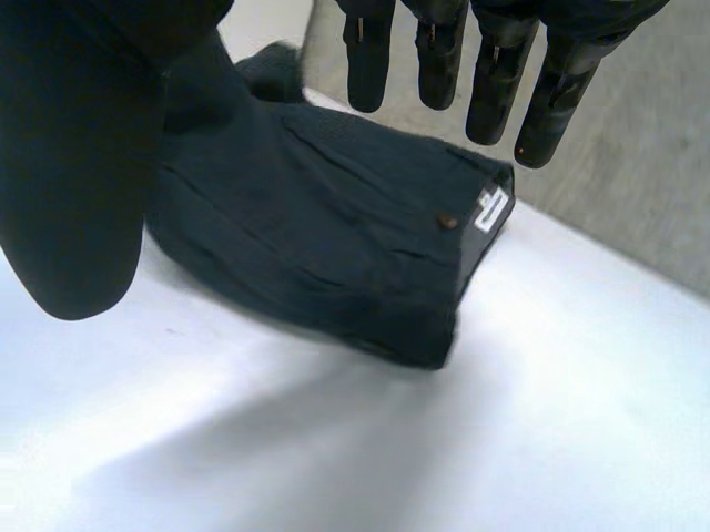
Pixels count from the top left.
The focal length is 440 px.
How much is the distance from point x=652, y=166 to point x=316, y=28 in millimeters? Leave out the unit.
634
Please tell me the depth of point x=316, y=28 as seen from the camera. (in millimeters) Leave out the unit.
843
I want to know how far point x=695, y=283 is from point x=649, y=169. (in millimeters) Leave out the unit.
150
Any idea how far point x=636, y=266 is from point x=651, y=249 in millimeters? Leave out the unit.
27
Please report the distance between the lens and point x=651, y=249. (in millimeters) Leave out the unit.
549
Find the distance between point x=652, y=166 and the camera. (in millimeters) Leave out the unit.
533
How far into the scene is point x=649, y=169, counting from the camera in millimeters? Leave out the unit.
535
